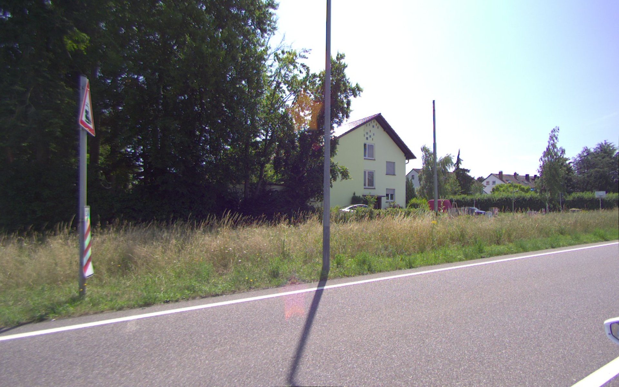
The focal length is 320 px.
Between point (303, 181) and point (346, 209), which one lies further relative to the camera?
point (346, 209)

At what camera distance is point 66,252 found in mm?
5438

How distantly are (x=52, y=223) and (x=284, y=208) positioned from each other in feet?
38.2

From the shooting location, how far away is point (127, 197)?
52.6 ft

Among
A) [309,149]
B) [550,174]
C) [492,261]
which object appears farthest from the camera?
[550,174]

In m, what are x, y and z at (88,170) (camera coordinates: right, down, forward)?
(-10.49, -1.14, 14.89)

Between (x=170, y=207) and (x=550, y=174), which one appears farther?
(x=550, y=174)

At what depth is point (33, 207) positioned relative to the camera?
561 inches

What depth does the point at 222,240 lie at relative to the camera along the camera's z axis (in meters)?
6.89

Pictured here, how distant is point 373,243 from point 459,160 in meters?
63.8

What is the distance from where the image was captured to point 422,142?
59.7 metres

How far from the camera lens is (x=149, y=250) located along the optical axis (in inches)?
253

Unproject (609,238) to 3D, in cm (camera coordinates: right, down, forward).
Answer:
(1154, 158, 1230)

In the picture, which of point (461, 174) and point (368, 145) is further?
point (461, 174)

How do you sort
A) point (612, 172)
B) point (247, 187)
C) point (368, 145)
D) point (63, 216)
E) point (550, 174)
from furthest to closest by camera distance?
point (612, 172) > point (550, 174) > point (368, 145) > point (247, 187) > point (63, 216)

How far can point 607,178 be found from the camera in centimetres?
5420

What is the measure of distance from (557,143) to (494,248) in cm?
4443

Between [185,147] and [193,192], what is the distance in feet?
15.4

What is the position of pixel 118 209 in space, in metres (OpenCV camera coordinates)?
(-9.60, 0.63, 15.77)

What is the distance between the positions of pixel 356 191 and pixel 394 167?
6506 millimetres

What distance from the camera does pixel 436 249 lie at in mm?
8309

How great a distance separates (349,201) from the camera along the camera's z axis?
2907 centimetres

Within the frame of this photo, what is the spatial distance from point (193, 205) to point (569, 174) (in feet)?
220
